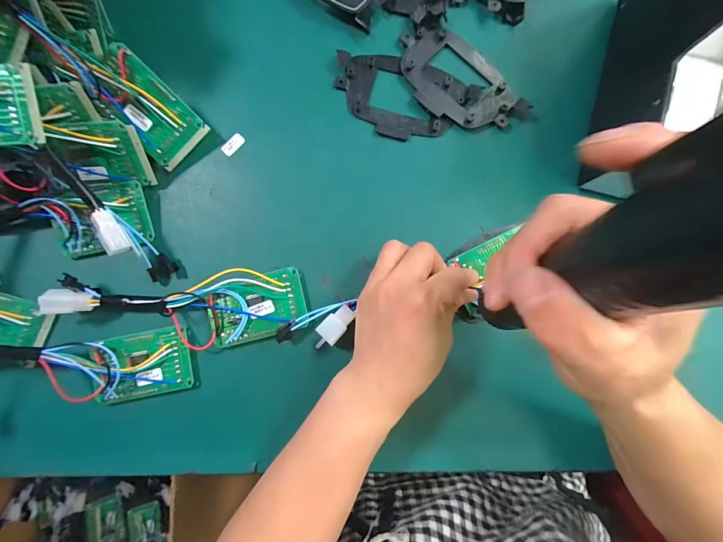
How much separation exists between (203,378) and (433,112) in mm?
285

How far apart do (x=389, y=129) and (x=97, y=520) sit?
782 millimetres

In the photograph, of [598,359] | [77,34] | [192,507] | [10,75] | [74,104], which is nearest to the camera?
[598,359]

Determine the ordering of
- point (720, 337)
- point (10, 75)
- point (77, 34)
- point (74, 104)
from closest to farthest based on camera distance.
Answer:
point (10, 75)
point (74, 104)
point (77, 34)
point (720, 337)

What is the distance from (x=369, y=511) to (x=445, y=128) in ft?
1.07

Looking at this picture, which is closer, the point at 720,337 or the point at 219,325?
the point at 219,325

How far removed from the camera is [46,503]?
605 mm

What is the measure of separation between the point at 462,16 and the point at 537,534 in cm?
41.0

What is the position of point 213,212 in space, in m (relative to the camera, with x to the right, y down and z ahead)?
(-0.124, -0.049, 0.274)

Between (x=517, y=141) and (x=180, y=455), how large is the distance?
37.4 cm

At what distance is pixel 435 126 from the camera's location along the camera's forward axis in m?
0.28

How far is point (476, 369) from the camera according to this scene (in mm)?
266

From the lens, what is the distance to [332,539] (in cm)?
21.5

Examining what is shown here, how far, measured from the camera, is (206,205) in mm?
272

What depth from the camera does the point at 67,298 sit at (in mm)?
242

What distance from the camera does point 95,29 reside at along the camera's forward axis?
0.26 m

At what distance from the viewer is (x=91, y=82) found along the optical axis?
230 mm

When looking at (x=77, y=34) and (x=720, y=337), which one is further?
(x=720, y=337)

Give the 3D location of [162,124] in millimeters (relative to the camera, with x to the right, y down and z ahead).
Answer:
(-155, -115, 256)

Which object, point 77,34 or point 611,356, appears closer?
point 611,356

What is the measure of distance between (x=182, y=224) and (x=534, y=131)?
30.6cm

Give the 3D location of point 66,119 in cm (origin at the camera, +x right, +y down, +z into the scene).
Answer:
(-20.7, -10.6, 23.0)

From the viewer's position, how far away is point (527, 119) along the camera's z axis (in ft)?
0.91
